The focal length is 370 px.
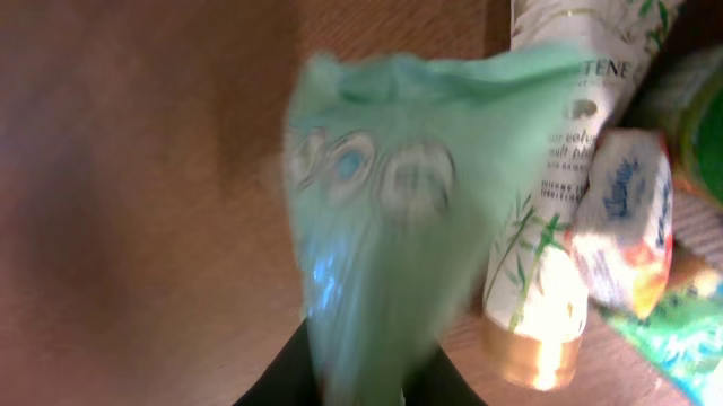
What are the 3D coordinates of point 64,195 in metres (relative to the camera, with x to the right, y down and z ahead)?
(-0.231, -0.005, 0.286)

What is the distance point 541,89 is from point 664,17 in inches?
1.96

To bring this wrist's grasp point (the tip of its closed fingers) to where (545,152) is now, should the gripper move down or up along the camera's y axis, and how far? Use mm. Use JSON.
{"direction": "up", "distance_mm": 55}

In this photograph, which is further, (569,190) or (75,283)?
(75,283)

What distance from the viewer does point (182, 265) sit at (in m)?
0.273

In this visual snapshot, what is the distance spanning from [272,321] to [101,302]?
0.527ft

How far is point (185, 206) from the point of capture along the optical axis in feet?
0.849

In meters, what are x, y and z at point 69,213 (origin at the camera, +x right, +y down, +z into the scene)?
(-0.230, 0.010, 0.290)

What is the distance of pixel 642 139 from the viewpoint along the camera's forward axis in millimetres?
132

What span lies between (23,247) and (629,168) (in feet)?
1.418

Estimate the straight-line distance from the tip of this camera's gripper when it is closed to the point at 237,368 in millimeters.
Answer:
235

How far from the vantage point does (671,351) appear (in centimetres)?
17.4

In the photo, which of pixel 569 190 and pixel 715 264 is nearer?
pixel 569 190

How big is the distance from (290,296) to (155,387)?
17.4 cm

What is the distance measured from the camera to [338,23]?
0.661ft

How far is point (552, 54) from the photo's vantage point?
0.150 meters

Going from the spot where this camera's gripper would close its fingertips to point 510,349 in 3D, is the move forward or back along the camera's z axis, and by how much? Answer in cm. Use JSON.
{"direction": "forward", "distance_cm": 8.0}

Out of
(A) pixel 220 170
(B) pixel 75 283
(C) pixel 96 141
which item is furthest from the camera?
(B) pixel 75 283

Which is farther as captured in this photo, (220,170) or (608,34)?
(220,170)

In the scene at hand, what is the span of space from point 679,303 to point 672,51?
0.114 meters

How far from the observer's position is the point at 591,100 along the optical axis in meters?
0.142

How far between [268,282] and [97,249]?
0.151 metres

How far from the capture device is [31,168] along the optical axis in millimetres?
288

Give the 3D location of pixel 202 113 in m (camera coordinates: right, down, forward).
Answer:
(-0.100, -0.057, 0.236)

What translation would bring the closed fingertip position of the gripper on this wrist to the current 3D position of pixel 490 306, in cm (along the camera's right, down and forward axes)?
(6.6, 1.7, 8.7)

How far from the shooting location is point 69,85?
258 mm

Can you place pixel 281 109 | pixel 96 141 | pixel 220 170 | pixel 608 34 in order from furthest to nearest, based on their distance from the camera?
pixel 96 141 → pixel 220 170 → pixel 281 109 → pixel 608 34
